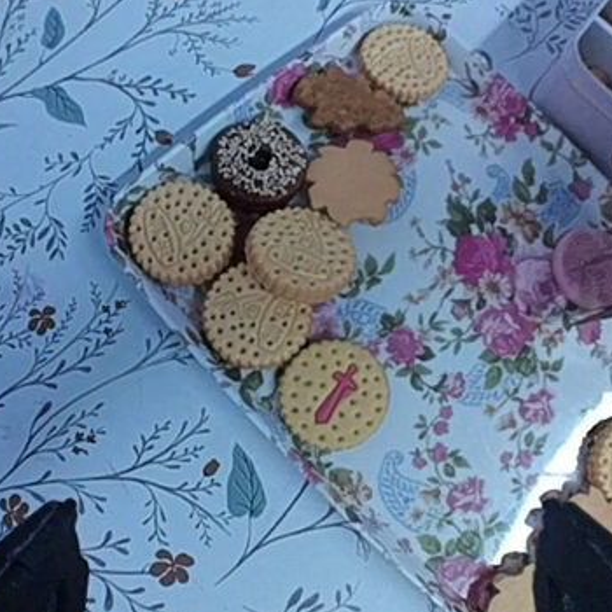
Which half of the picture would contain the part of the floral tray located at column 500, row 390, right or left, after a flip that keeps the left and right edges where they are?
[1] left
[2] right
[2] right
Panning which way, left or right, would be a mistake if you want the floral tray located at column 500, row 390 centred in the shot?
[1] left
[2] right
[1] left
